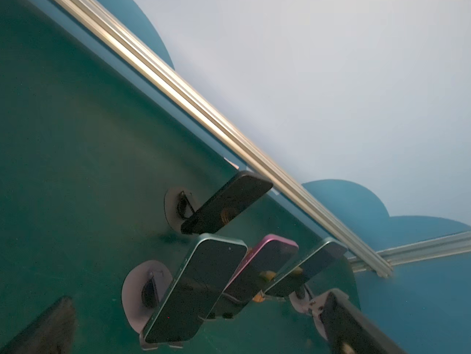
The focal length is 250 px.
Which way should I jog the tool to line it up with the teal phone at pixel (215,255), left or right? Format: JSON -> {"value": "right"}
Tell me whether the jaws would still fall short of the purple phone at pixel (276,248) once pushed 10 cm along their axis. Format: JSON -> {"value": true}
The distance from the gripper fingertips to the black phone at pixel (247,186) is what in cm? Format: JSON -> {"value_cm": 24}
To center the gripper on the purple phone at pixel (276,248), go left or right? Format: JSON -> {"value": "right"}
In this picture, how far from the camera is the teal phone at pixel (215,255) in cm? Format: JSON -> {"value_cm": 26}
